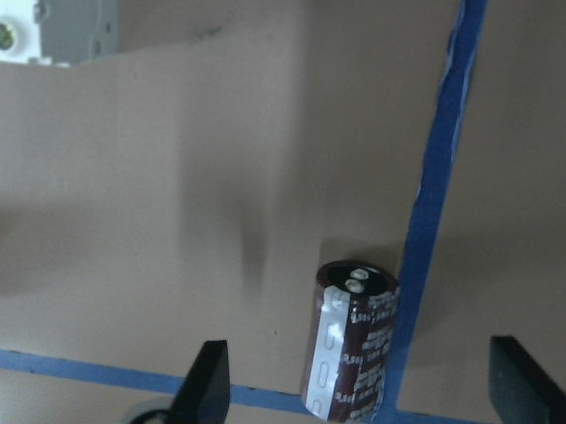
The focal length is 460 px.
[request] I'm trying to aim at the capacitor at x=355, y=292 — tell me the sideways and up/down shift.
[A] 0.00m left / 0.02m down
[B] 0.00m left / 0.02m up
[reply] B
